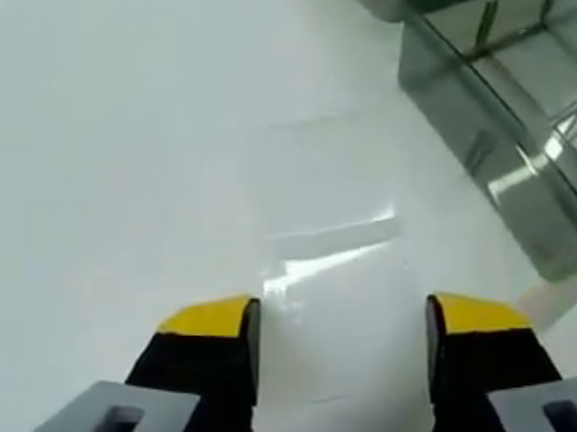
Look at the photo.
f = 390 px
[INFO] the white table at 110,149 vs point 305,360 closest: point 305,360
[INFO] point 516,32 to point 559,152 straight line: 0.074 m
[INFO] range offset point 26,73 behind point 559,152: 0.063 m
